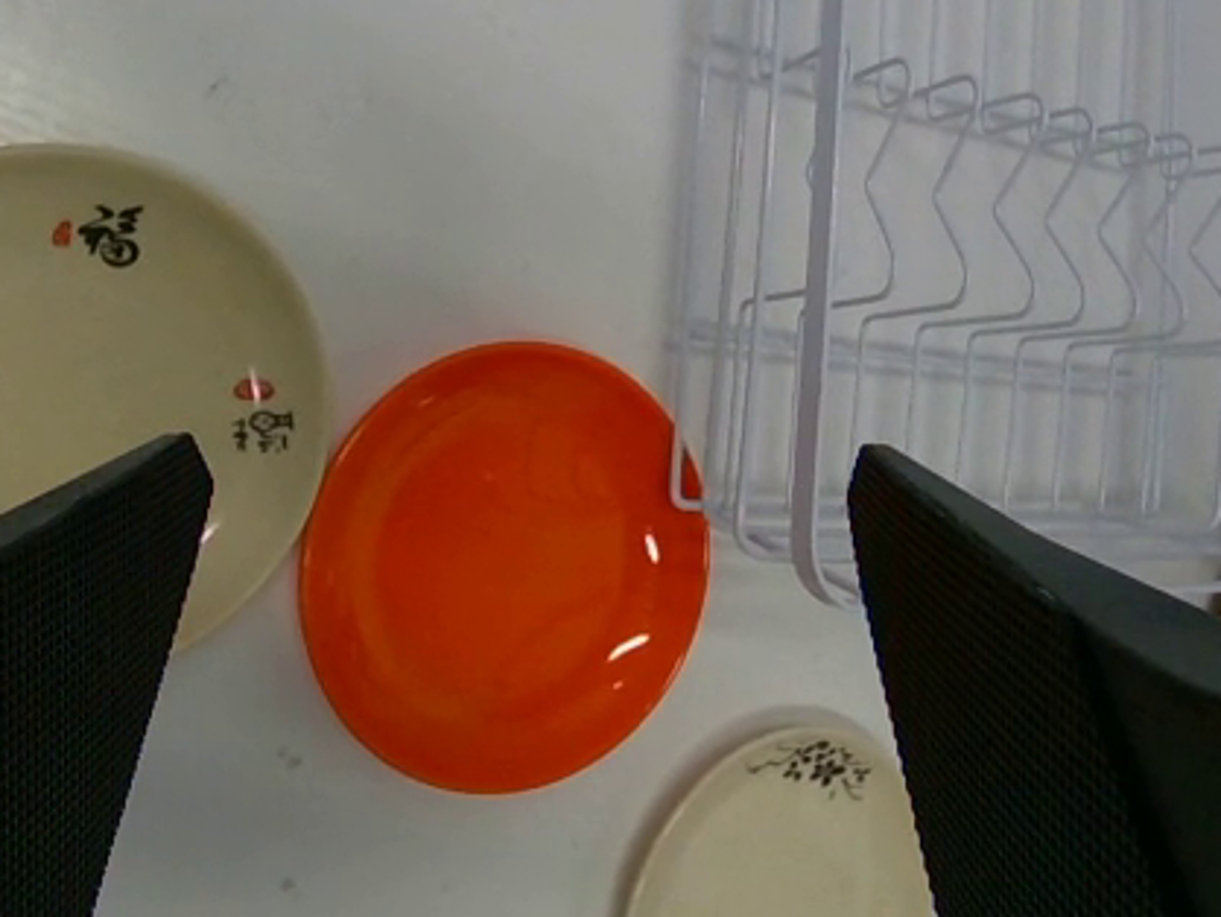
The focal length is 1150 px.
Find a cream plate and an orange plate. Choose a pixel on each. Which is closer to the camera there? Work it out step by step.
Cream plate: pixel (21, 313), depth ≈ 32.2 cm
Orange plate: pixel (500, 591), depth ≈ 38.6 cm
Depths: 32.2 < 38.6
Closer: cream plate
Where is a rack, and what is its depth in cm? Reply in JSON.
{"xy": [1015, 27], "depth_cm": 51.1}
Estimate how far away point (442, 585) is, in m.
0.38
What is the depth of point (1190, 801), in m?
0.07
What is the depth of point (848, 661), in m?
0.46
